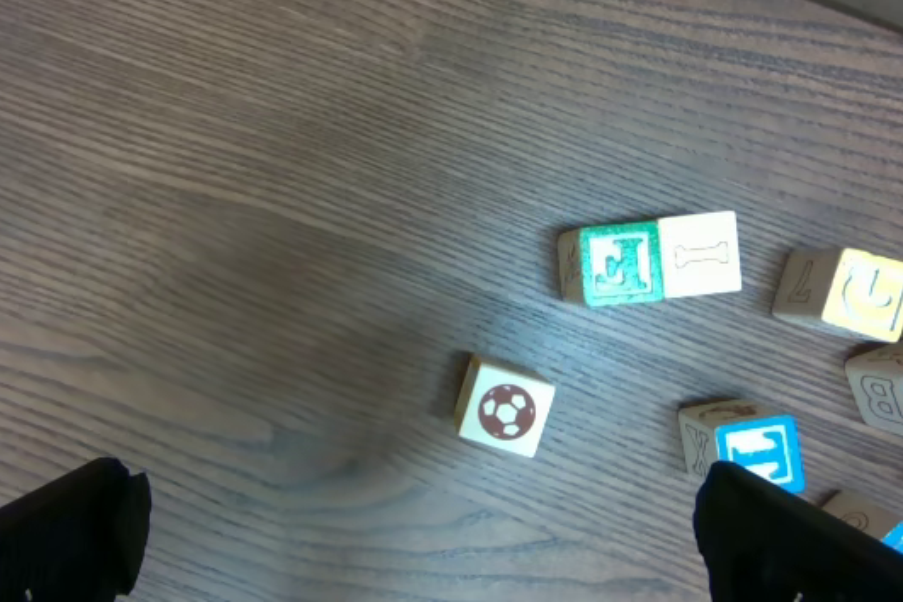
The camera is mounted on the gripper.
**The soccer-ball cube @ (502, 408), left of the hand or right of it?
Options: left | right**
right

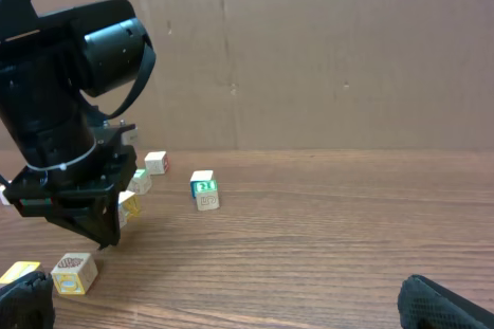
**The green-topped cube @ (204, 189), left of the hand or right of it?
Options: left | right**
left

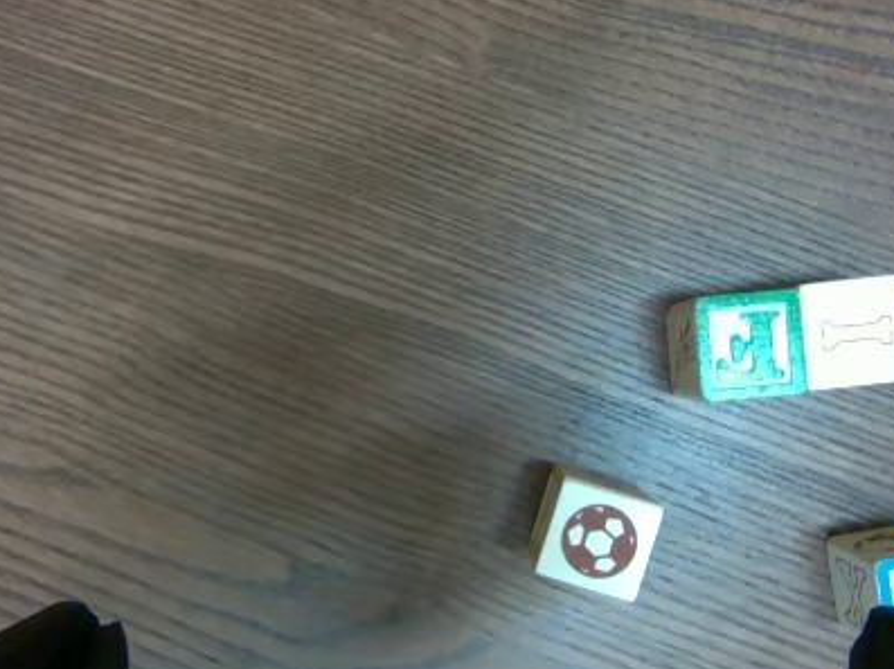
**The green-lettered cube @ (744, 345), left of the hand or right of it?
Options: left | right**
right

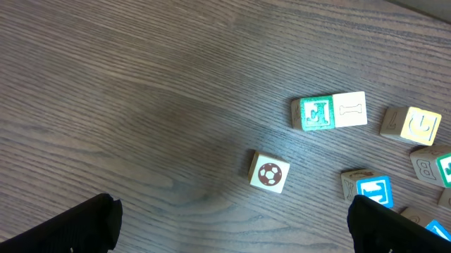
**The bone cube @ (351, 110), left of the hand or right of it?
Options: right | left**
right

